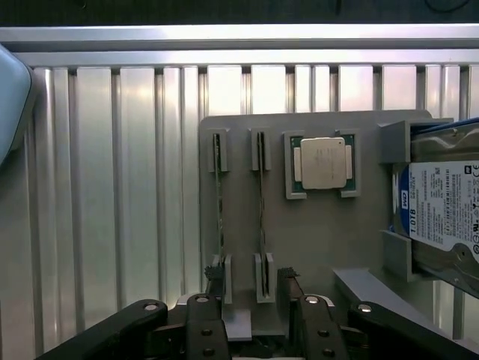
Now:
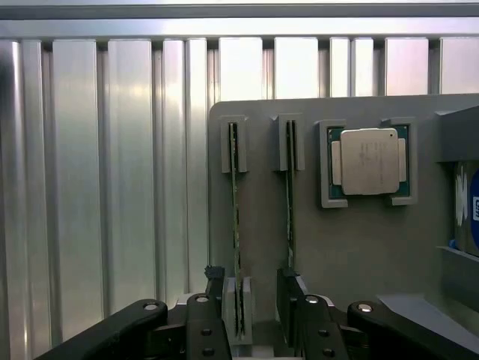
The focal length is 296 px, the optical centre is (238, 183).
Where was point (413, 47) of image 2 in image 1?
[361, 72]
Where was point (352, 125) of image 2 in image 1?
[309, 135]
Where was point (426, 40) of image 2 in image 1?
[371, 67]
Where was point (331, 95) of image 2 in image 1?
[296, 109]
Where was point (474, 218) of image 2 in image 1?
[402, 207]
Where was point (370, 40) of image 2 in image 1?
[327, 67]
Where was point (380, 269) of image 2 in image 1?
[334, 248]
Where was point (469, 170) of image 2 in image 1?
[399, 170]
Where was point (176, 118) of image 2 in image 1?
[174, 128]
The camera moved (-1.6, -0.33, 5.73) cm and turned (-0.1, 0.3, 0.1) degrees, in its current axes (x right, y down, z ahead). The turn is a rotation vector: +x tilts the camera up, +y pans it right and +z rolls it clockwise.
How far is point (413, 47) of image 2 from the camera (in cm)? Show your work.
Same point in image 1: (361, 72)
Lens distortion: small
With the camera's turn undone = (361, 72) rotated by (0.1, -0.3, -0.1) degrees = (359, 71)
Parallax in x = 359 − 413 = -54 px
Pixels from centre = 359 − 238 = 121 px
Depth = (focal length × move right − pixels from centre × move ahead) / parallax = (296 × (-1.6) − 121 × 5.73) / (-54) = (-473.6 − 693.33) / (-54) = -1166.93 / (-54) = 21.6 cm
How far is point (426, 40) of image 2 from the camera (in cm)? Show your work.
Same point in image 1: (371, 67)
Lens distortion: small
With the camera's turn undone = (371, 67) rotated by (0.1, -0.3, -0.1) degrees = (369, 66)
Parallax in x = 369 − 426 = -57 px
Pixels from centre = 369 − 238 = 131 px
Depth = (focal length × move right − pixels from centre × move ahead) / parallax = (296 × (-1.6) − 131 × 5.73) / (-57) = (-473.6 − 750.63) / (-57) = -1224.23 / (-57) = 21.5 cm
